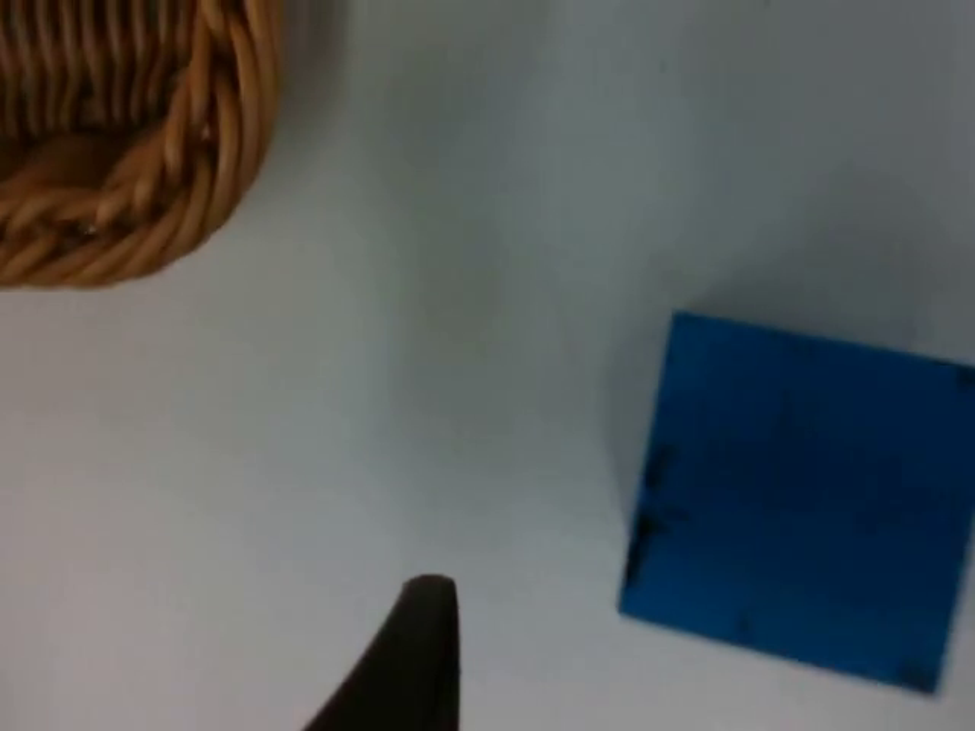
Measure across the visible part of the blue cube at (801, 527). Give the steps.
Actual size ≈ 5.0 cm
Opposite edges: (777, 655), (838, 341)
Size in the image = √((838 − 777)² + (655 − 341)²) = 320 px
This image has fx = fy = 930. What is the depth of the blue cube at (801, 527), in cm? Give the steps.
Depth = focal length × actual size / size in the image = 930 × 5.0 / 320 = 14.5 cm
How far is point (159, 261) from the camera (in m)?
0.158
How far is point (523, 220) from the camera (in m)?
0.200
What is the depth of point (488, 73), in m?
0.200
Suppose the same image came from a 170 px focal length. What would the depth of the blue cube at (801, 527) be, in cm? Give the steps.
Depth = focal length × actual size / size in the image = 170 × 5.0 / 320 = 2.7 cm
